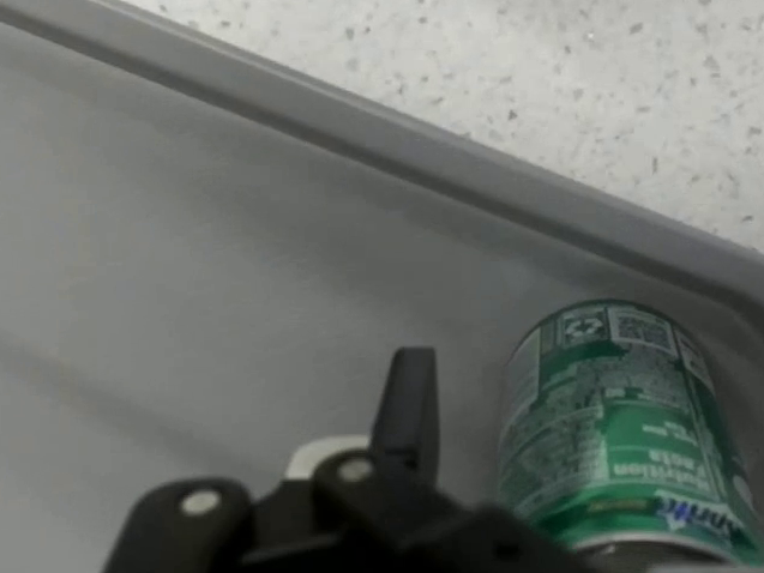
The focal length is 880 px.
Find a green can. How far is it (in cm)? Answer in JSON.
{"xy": [620, 447], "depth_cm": 16.7}
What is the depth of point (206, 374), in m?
0.26
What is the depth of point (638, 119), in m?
0.22
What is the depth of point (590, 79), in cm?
22.0
